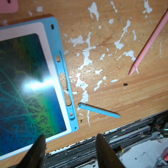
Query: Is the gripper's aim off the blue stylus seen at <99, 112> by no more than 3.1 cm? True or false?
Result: false
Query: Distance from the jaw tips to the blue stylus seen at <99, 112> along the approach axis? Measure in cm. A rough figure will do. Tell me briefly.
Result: 9 cm ahead.
